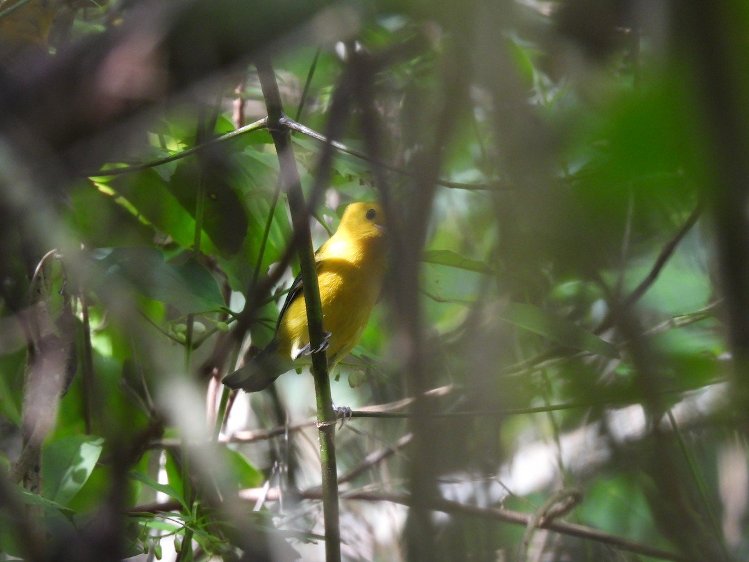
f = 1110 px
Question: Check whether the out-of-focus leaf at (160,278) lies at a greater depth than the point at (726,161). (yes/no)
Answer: Yes

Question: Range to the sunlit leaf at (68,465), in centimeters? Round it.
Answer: Around 54 cm

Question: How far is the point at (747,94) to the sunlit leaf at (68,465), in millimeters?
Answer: Around 380 mm

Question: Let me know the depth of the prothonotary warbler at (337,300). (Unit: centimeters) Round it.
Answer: Around 63 cm

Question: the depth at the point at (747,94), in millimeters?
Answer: Around 290 mm

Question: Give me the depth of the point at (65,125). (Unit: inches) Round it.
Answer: Around 14 in

